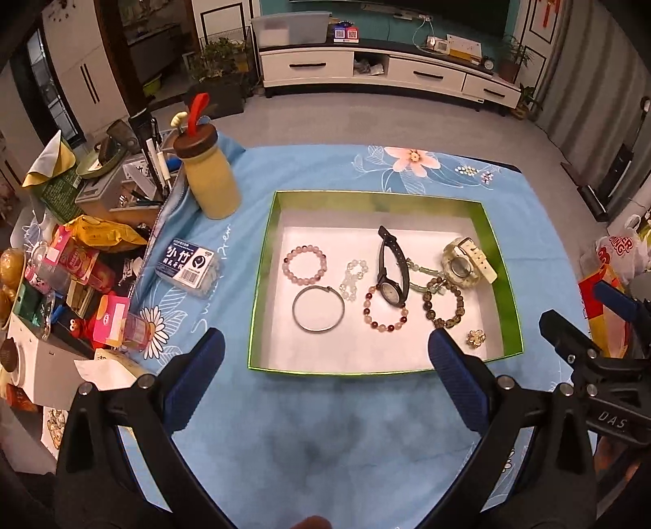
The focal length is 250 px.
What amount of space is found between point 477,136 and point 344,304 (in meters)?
1.688

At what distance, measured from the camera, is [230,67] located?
4.216ft

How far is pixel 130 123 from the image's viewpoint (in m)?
0.269

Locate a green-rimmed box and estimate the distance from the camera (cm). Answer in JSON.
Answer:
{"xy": [263, 261], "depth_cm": 24.6}

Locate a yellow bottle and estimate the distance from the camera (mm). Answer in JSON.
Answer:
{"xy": [210, 179], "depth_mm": 306}

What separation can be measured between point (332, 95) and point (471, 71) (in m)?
1.079

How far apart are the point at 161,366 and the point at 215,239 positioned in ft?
0.647

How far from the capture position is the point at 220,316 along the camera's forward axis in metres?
0.285

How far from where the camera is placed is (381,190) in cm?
39.2

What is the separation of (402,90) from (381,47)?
388 mm

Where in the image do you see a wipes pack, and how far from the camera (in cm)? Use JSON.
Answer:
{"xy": [189, 265], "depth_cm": 28.7}

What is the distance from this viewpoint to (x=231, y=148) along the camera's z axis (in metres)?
0.397

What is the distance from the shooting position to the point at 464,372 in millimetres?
72

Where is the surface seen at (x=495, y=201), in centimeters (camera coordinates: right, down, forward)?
(32.6, -10.8, 39.0)

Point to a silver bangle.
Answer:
(318, 307)

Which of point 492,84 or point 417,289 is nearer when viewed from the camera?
point 417,289

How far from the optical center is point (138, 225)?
1.086 feet

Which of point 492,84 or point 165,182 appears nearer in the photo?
point 165,182

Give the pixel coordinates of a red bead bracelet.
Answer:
(385,311)

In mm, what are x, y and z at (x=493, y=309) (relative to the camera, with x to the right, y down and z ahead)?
(207, 64, 253)

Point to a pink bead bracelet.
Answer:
(305, 263)

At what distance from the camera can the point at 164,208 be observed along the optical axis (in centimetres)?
29.0

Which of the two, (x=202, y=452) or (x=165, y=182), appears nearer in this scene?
(x=202, y=452)
